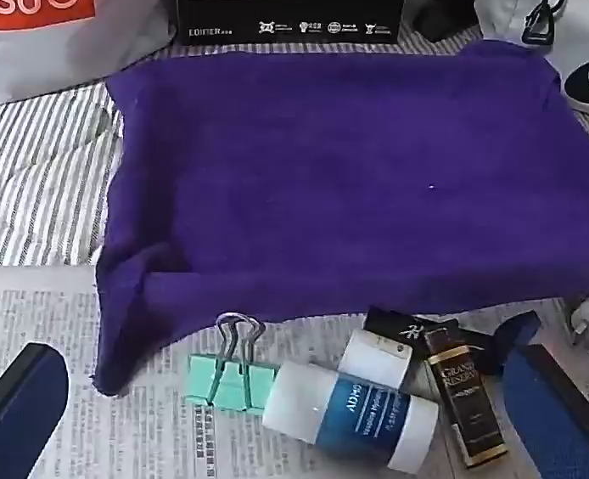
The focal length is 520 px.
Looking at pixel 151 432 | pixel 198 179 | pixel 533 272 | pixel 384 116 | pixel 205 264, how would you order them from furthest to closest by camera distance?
1. pixel 384 116
2. pixel 198 179
3. pixel 205 264
4. pixel 533 272
5. pixel 151 432

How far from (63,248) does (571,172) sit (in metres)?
0.366

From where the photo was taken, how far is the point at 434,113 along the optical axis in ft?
1.311

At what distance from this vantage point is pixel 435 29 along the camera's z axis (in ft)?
1.600

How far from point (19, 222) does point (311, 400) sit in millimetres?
230

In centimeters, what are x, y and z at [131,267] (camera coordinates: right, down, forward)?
(-8.0, 1.5, 25.0)

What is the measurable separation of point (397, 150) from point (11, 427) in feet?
1.082

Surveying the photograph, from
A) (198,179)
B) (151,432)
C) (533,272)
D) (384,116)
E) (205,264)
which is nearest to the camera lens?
(151,432)

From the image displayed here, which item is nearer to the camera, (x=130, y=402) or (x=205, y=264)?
(x=130, y=402)

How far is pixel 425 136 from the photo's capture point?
382 mm

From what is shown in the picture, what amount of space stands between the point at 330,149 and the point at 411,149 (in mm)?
60

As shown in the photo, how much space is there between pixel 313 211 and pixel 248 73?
0.430ft

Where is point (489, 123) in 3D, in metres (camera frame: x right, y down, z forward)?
(0.159, -0.092, 0.396)

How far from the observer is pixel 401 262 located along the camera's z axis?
307 mm

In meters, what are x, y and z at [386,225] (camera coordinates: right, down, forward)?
(0.058, -0.008, 0.325)

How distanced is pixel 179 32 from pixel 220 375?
0.331m

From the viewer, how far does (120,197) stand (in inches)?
11.28

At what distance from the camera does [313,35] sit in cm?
46.3

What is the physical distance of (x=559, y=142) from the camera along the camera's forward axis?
37.1 cm

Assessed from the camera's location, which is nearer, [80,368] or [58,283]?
[80,368]

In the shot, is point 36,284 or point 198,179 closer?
point 36,284

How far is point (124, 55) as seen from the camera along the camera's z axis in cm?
41.5

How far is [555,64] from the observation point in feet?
1.291
